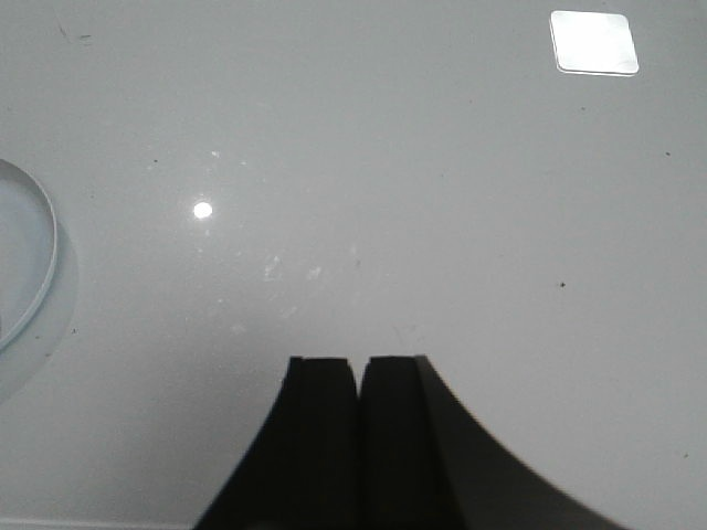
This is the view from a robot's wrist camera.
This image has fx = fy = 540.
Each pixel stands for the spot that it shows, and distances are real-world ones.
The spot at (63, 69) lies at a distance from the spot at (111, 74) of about 1.6 in.
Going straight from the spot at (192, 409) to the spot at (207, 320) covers 2.3 in.
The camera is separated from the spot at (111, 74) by 18.7 in.
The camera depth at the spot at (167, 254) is 15.8 in.
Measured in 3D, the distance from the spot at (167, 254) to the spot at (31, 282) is 3.7 in.
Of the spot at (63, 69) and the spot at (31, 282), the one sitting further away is the spot at (63, 69).
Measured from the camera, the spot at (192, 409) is 13.9 in away.
